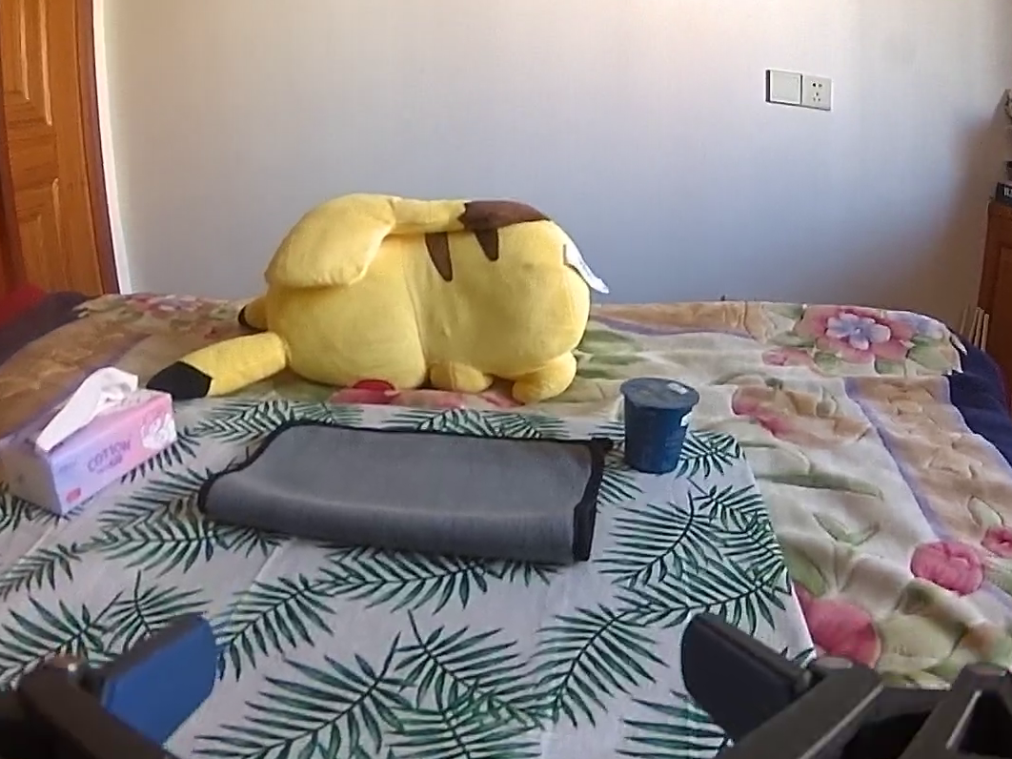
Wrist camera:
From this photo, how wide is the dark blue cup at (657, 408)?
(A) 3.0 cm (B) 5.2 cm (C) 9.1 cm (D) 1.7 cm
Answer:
B
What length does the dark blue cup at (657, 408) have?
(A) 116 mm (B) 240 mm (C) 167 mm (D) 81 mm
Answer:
D
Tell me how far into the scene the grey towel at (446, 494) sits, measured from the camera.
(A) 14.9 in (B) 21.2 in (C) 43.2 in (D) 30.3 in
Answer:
B
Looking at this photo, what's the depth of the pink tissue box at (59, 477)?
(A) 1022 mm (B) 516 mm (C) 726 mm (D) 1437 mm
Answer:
B
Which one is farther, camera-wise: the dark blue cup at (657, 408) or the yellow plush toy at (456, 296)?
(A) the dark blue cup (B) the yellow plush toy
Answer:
B
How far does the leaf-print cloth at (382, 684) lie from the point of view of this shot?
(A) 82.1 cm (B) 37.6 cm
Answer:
B
